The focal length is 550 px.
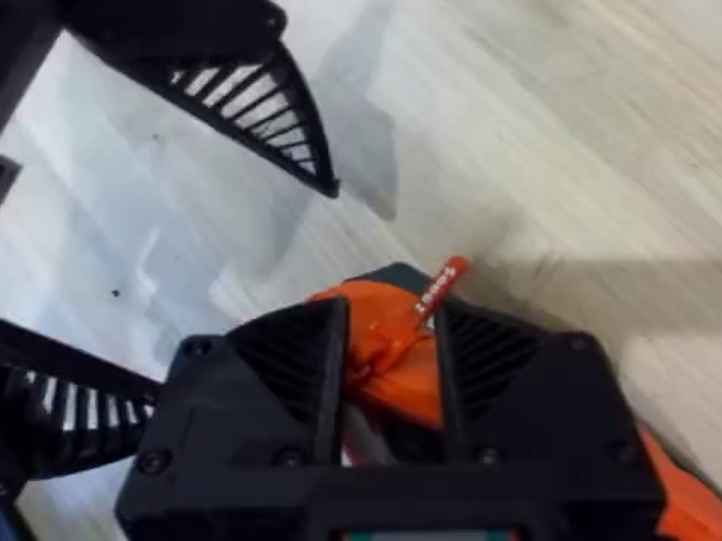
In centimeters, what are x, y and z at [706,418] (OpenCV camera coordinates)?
(15.4, 6.6, 24.0)

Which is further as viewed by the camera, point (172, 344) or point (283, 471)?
point (172, 344)

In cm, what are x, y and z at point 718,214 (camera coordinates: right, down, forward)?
(16.2, -2.6, 24.4)

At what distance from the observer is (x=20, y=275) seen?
1.150ft

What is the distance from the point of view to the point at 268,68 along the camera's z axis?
7.10 inches

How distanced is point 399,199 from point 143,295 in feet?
0.525

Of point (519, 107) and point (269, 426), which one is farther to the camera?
point (519, 107)

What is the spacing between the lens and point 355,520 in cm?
9.7

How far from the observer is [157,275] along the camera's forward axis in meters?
0.323

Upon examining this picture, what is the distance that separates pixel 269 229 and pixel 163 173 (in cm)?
7.7

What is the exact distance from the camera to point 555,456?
0.370 feet

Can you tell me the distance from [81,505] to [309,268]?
196mm

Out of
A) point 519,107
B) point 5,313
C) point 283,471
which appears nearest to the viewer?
point 283,471

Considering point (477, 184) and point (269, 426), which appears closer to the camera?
point (269, 426)

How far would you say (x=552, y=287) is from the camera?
0.859 ft

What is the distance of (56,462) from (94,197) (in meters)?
0.196

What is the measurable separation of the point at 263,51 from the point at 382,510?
137 mm

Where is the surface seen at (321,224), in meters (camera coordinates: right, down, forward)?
(-0.021, -0.025, 0.297)

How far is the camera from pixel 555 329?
26.1 cm

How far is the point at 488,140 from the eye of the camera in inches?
10.81

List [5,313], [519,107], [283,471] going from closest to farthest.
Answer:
[283,471], [519,107], [5,313]

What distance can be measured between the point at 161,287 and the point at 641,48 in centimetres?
28.2

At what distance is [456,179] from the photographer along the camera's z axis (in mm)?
278
